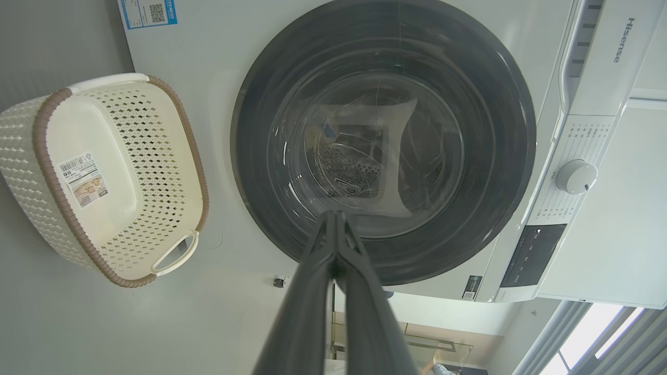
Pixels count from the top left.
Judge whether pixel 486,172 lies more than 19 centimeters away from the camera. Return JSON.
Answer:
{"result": true}
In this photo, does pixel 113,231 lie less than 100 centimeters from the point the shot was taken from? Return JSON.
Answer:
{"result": true}
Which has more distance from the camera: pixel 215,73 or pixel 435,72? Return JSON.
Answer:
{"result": "pixel 215,73"}
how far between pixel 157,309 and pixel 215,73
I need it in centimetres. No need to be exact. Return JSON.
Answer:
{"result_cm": 54}
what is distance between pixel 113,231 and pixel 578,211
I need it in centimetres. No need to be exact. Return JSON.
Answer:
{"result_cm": 80}
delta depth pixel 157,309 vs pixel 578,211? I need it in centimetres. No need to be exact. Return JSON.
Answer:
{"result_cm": 18}
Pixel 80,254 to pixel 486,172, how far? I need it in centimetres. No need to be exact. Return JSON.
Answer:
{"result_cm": 55}
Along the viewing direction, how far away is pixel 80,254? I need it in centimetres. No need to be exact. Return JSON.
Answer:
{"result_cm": 30}
